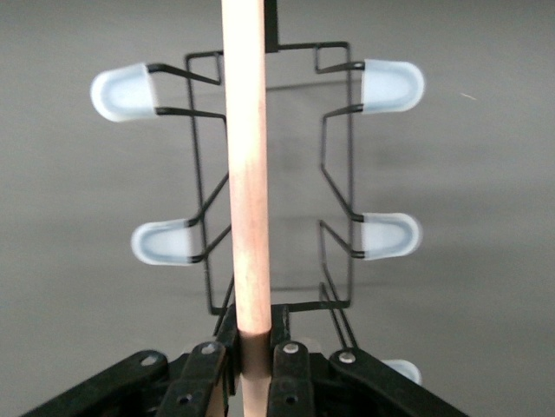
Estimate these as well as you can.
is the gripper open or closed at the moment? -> it's closed around a wooden rod.
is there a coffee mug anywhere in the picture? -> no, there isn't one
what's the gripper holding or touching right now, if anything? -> it's holding a light wooden rod between its black fingers.
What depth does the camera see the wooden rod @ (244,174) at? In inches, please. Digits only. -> 4.6
